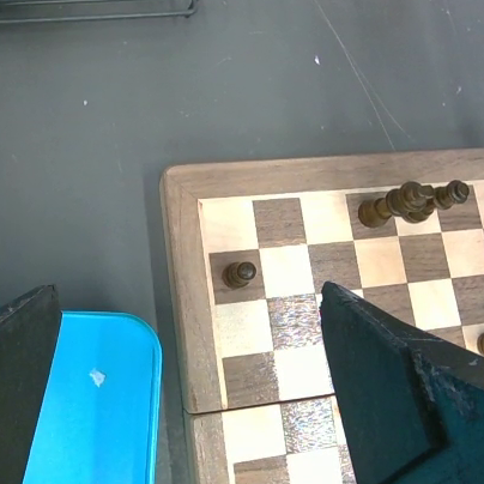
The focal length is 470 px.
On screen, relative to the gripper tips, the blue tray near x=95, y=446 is lower.
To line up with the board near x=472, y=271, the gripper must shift right.
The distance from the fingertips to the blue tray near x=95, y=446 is 16 cm.
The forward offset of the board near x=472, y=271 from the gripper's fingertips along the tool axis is 9 cm.
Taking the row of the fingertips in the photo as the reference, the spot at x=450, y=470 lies below it.
